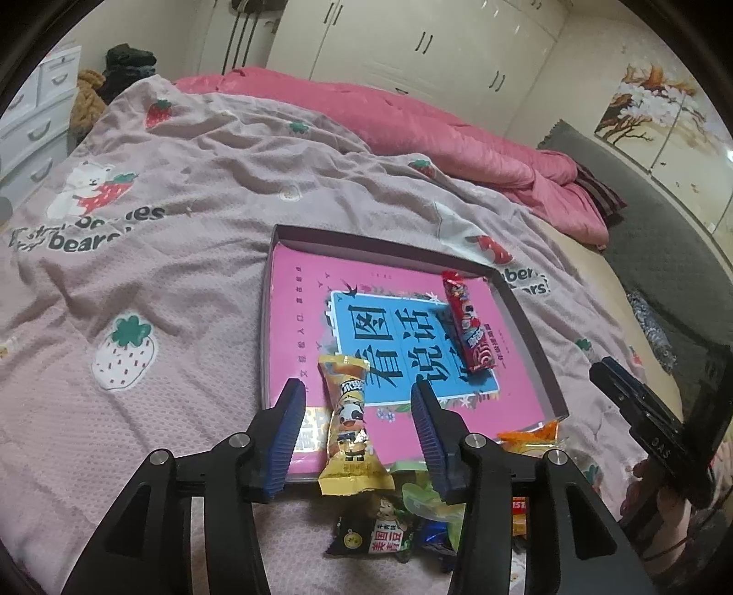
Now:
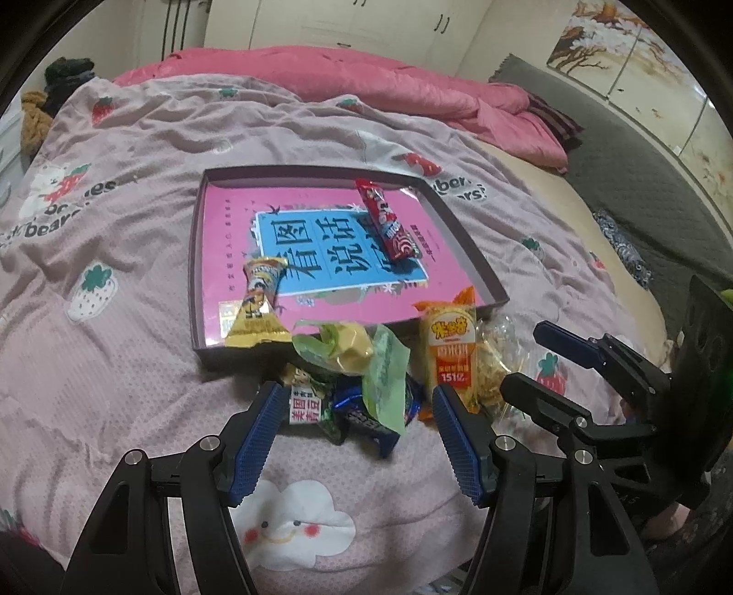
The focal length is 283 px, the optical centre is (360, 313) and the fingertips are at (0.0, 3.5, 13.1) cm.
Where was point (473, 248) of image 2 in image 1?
[542, 357]
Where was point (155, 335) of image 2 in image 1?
[209, 436]
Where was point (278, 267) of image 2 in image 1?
[363, 377]
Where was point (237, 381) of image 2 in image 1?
[314, 508]
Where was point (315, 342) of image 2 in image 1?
[416, 488]
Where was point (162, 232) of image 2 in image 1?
[219, 296]
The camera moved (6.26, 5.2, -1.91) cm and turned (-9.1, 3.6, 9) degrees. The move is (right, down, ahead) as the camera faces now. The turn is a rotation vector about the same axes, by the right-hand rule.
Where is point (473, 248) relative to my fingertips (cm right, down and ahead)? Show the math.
Match in image 1: (542, 357)
Lens distortion: too large to triangulate
Depth by eye: about 32.2 cm
Right of the camera: about 13.9 cm
Down from the camera: about -8.0 cm
From the fingertips = (right, down, depth) - fingertips = (13.9, -8.0, 32.2) - (0.0, 3.5, 13.1) = (13.9, -11.5, 19.1) cm
Would closing now pinch that exact spot? no
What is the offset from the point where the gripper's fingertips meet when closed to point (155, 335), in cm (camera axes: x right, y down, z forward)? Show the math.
Match in image 1: (209, 436)
Lens distortion: too large to triangulate
Depth by eye: about 17.3 cm
Right of the camera: about -15.6 cm
Down from the camera: about 1.6 cm
From the fingertips = (right, down, depth) - fingertips = (-15.6, 1.6, 17.3) - (0.0, 3.5, 13.1) = (-15.6, -1.9, 4.2) cm
Would closing now pinch that exact spot? no
